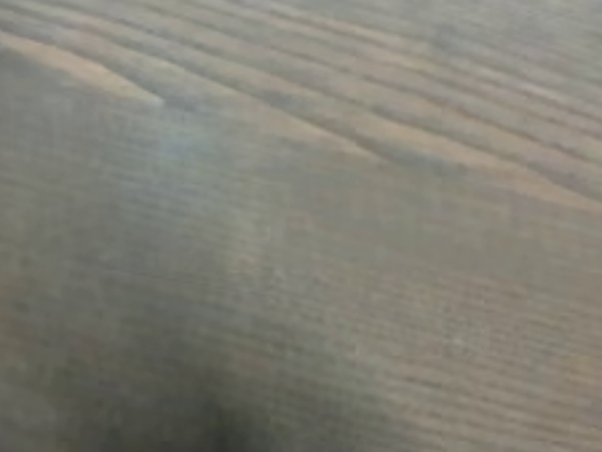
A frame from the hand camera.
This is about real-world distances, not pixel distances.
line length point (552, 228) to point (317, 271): 86 mm
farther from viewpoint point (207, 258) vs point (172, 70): point (172, 70)
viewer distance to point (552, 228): 290 mm
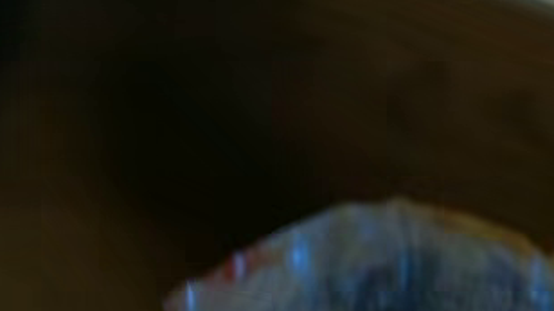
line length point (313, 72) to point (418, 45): 73 mm
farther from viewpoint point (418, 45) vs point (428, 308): point (418, 45)
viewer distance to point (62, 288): 235 mm
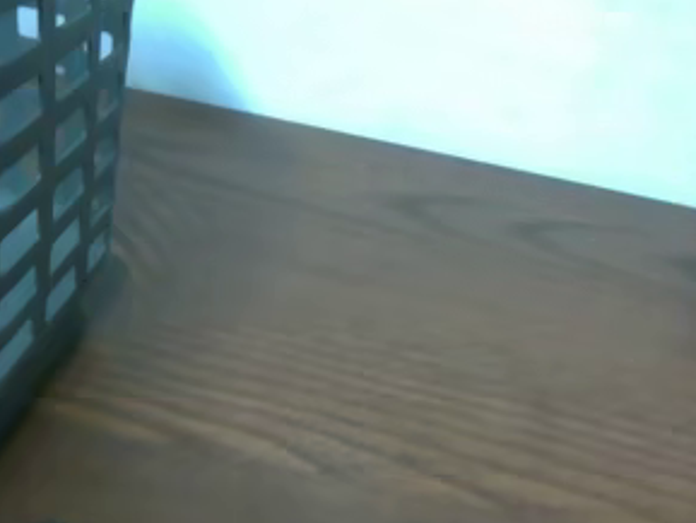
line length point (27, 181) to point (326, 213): 244 mm
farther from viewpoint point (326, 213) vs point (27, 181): point (326, 213)
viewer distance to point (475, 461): 334 mm
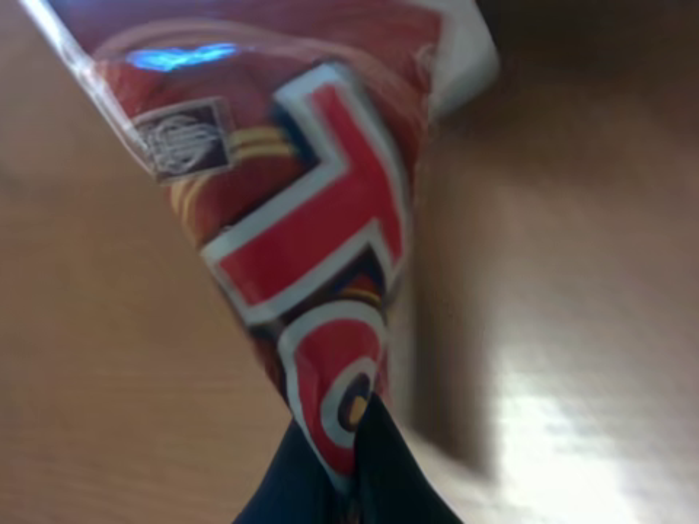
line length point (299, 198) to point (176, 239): 151 mm
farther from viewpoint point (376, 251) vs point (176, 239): point (176, 239)
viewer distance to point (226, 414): 210 mm
